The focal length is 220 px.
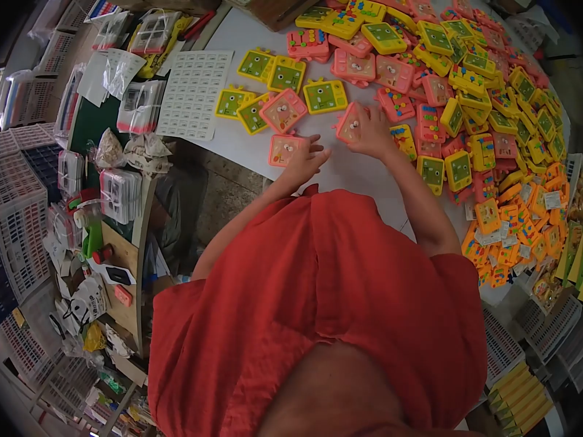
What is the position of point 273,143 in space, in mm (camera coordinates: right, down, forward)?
(-48, -197, 559)

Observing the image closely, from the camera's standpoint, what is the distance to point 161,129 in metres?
0.59

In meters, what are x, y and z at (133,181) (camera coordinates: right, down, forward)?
(-0.528, -0.130, 0.603)

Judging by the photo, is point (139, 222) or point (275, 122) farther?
point (139, 222)

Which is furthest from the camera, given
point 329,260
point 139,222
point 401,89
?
point 139,222

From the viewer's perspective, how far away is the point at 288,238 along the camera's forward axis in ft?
0.84

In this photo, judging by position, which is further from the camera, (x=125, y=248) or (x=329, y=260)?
(x=125, y=248)

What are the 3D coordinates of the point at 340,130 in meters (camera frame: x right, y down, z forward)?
(0.115, -0.210, 0.493)

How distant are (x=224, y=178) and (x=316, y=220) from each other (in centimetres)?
117.4

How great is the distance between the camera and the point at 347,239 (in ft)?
0.84

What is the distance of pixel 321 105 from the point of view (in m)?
0.52

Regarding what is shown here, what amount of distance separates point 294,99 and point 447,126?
0.40m

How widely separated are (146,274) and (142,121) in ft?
2.72

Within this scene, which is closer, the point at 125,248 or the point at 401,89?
the point at 401,89

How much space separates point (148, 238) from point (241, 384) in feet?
3.58

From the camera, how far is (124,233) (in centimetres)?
72.7

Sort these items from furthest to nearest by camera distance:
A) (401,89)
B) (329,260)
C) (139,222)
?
(139,222), (401,89), (329,260)

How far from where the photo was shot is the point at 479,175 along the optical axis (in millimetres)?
471

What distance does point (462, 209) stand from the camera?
566mm

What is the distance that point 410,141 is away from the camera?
1.709 feet

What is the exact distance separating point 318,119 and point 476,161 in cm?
46.7

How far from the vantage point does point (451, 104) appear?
38.8 cm

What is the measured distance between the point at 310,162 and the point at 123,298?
1.05 m
